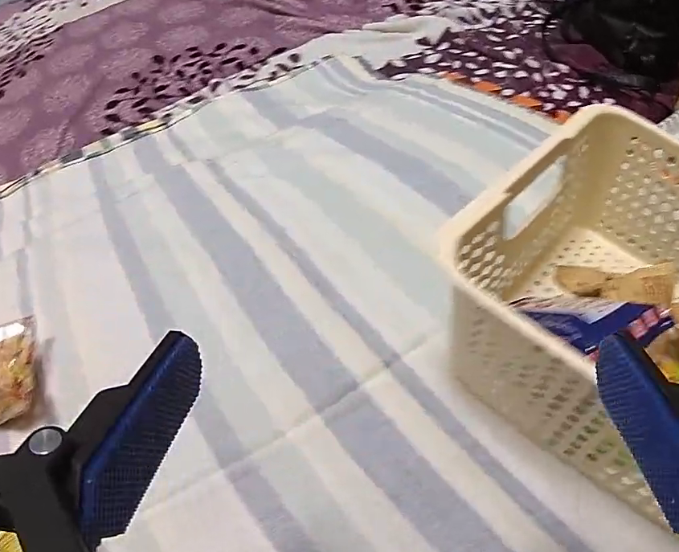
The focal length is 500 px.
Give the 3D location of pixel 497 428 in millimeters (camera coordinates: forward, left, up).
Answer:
(261, -86, -89)

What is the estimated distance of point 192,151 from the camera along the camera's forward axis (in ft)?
1.82

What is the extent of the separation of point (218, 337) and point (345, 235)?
0.12m

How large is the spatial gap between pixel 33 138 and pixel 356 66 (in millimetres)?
493

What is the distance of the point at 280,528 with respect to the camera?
9.30 inches

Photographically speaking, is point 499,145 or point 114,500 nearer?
point 114,500

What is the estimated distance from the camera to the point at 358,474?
25.3 centimetres

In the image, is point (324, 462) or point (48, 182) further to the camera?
point (48, 182)

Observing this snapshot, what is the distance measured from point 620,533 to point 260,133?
52.6 cm

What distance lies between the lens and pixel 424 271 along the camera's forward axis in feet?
1.10

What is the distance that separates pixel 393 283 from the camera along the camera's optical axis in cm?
33.3

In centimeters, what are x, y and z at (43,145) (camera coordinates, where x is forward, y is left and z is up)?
(59.0, 42.2, 16.3)

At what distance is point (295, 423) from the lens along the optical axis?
27.4 cm

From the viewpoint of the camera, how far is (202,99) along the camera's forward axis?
2.115ft

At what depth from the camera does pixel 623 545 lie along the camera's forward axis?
0.675 ft

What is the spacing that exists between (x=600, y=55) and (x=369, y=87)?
1.451 feet
